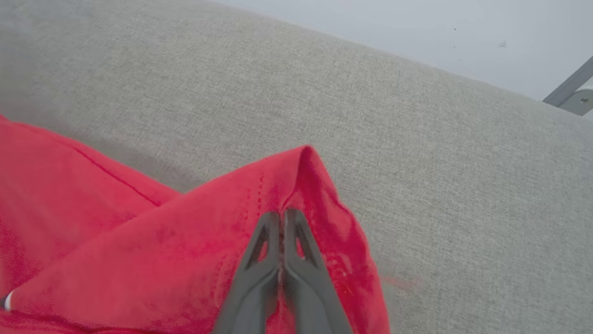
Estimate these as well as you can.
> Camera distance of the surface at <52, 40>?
Roughly 0.275m
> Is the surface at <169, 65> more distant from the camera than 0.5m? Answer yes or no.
No
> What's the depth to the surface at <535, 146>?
Roughly 0.297m
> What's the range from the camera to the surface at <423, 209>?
Roughly 0.241m
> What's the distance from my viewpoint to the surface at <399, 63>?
Roughly 0.322m
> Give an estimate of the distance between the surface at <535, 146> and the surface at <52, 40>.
Roughly 0.464m
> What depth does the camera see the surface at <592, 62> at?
Roughly 0.443m
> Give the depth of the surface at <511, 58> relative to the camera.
Roughly 0.460m
